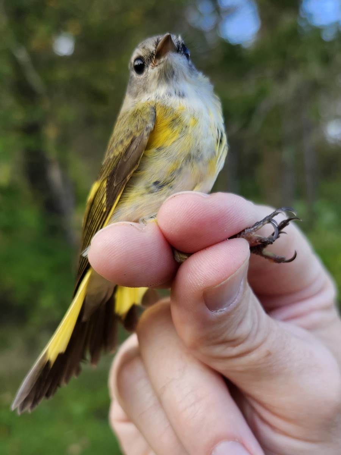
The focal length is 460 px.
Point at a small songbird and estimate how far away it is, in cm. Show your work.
Location: (137, 191)
Opposite edges: (31, 410), (189, 52)
Size in pixels = √((189 - 31)² + (410 - 52)²) = 391 px
True size ≈ 10.8 cm
Distance from the camera = focal length · true size / size in pixels = 460 · 10.8 / 391 = 12.7 cm
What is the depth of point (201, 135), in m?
0.117
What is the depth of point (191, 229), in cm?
11.1
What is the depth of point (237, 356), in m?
0.114
